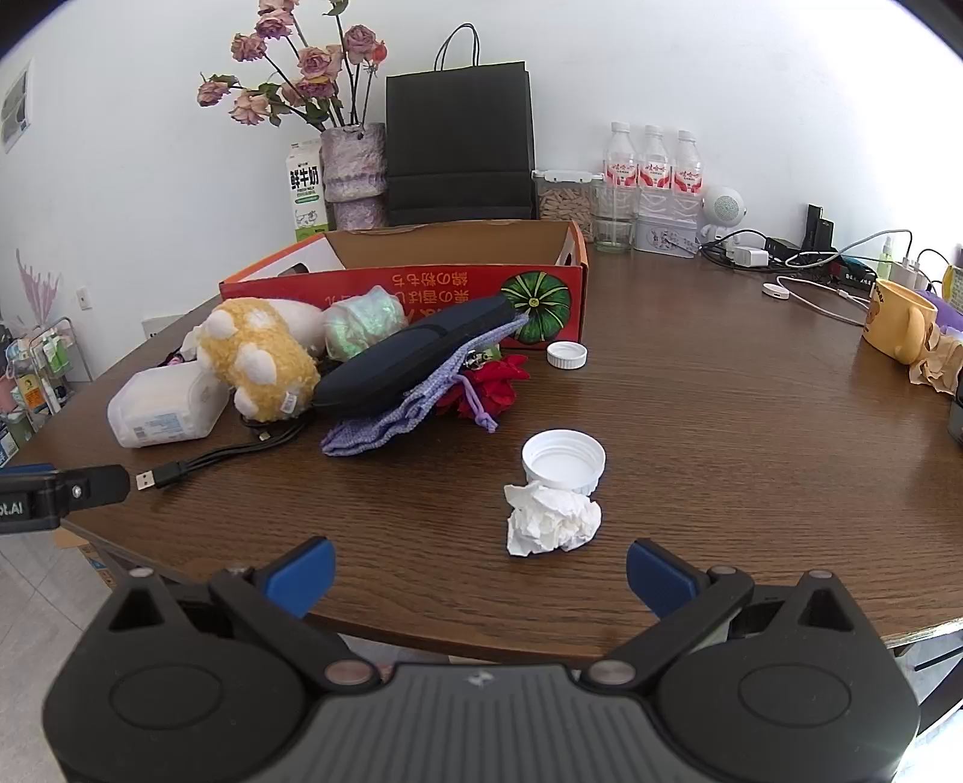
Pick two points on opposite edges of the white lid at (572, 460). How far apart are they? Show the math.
Actual size ≈ 4.2 cm
Edge pixels: (521, 449), (604, 468)
Size in the image = sqrt((604 - 521)^2 + (468 - 449)^2) = 85 px
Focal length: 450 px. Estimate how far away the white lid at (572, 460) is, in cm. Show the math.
Depth = focal length * actual size / size in the image = 450 * 4.2 / 85 = 22.2 cm
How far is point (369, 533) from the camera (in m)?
0.205
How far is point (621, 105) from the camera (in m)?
0.624
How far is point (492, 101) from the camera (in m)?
0.583
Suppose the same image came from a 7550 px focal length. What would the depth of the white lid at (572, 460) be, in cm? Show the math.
Depth = focal length * actual size / size in the image = 7550 * 4.2 / 85 = 373.1 cm
